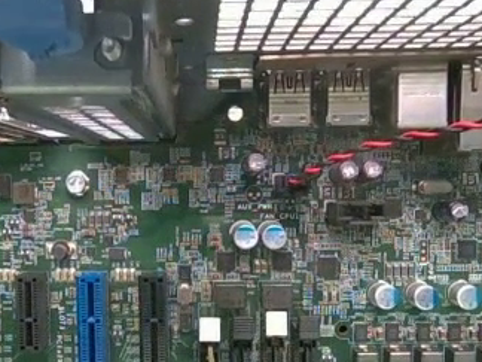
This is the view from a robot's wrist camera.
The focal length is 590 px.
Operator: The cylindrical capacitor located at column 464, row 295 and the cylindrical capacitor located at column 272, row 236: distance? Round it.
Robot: I'd say 6 cm.
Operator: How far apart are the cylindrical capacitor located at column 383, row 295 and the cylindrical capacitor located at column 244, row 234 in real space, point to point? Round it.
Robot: My estimate is 5 cm.
